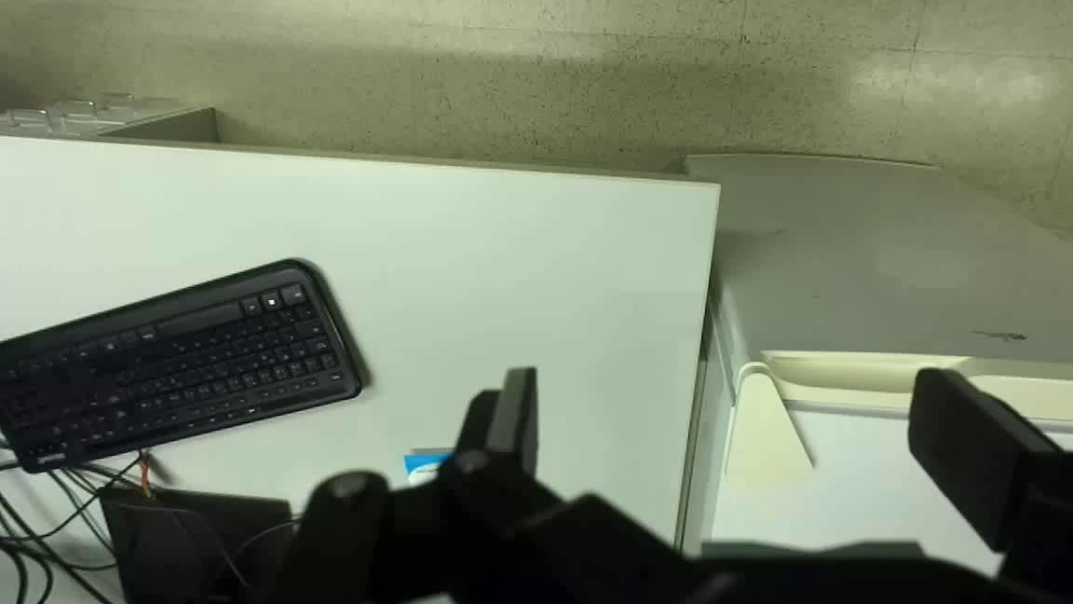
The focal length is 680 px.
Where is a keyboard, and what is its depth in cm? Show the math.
Position in the image: (178, 364)
Edges: (157, 297), (192, 437)
Apparent size = √((192 − 157)² + (437 − 297)²) = 144 px
Actual size ≈ 17.3 cm
Distance = focal length × actual size / apparent size = 680 × 17.3 / 144 = 81.7 cm
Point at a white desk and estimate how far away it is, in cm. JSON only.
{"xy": [522, 281], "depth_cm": 71.3}
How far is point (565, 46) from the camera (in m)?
1.356
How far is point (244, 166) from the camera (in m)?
0.680
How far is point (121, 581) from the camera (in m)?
0.934
